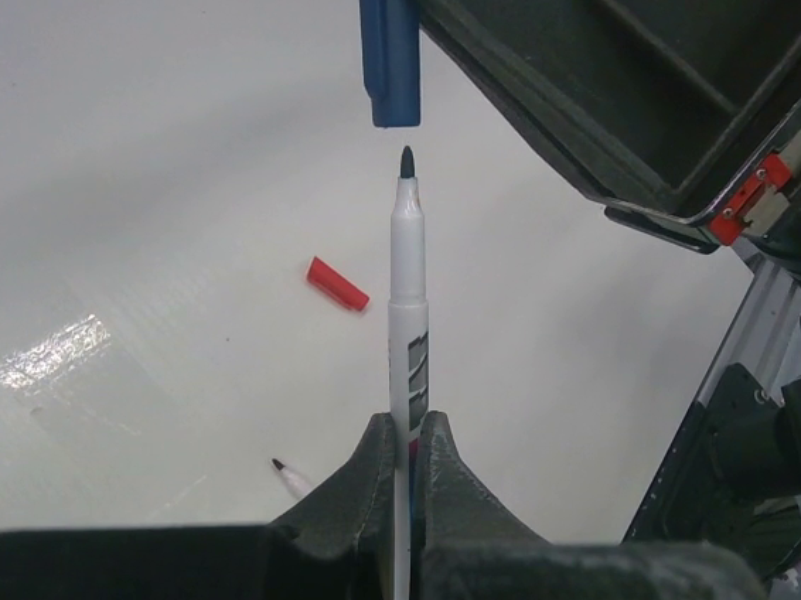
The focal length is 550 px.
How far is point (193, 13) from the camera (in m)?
0.361
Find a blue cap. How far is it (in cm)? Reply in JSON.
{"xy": [391, 60], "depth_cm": 11.2}
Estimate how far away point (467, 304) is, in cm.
38.2
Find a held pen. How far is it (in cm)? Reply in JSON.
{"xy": [409, 314], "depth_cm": 13.2}
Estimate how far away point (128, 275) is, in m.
0.281
